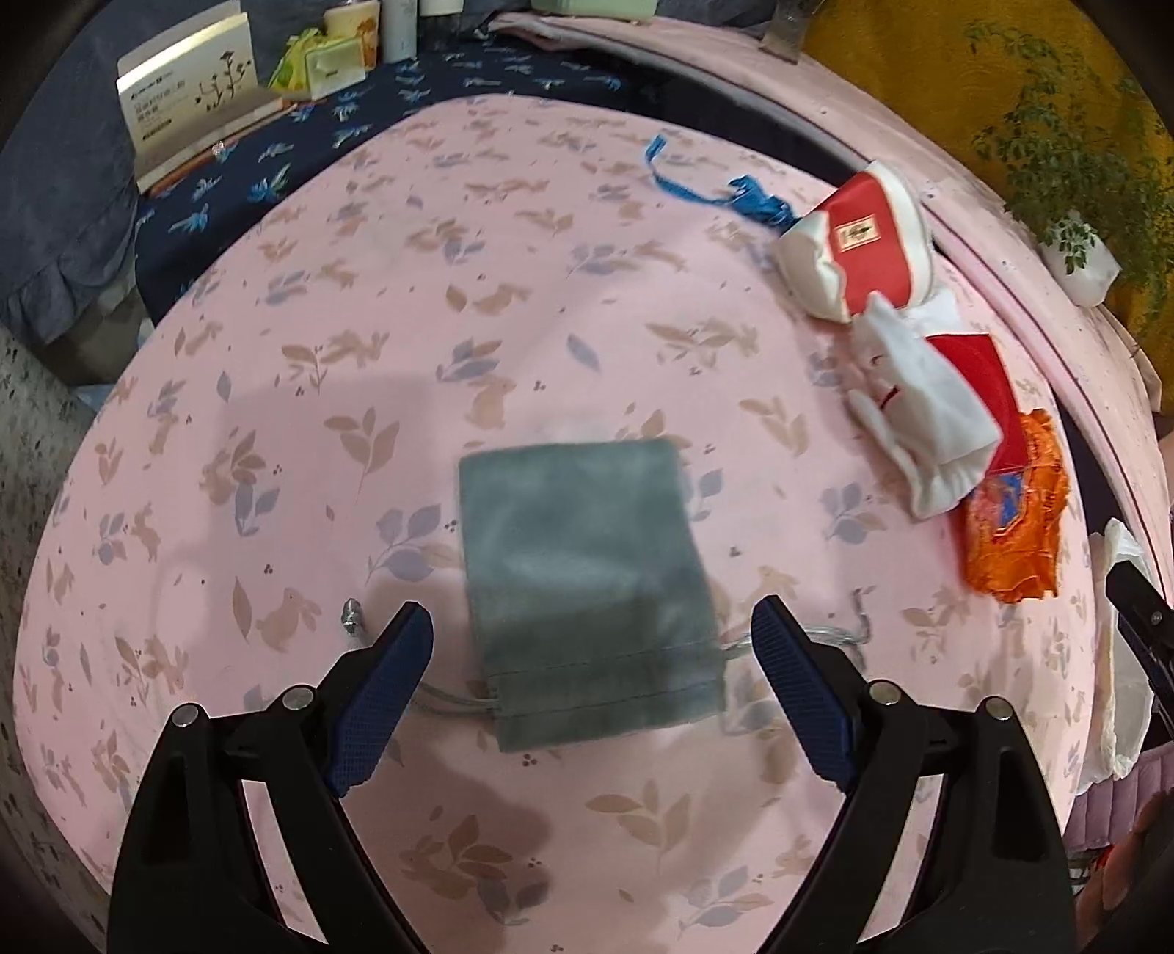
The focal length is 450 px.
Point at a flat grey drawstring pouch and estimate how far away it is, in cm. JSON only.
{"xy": [587, 602], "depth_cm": 12.9}
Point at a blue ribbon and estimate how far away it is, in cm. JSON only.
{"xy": [748, 196], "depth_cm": 22.5}
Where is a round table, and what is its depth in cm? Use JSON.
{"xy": [307, 412], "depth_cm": 15.4}
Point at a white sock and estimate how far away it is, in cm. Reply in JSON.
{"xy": [921, 432], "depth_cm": 14.4}
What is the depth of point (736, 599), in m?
0.143
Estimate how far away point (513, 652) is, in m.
0.122
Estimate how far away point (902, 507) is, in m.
0.167
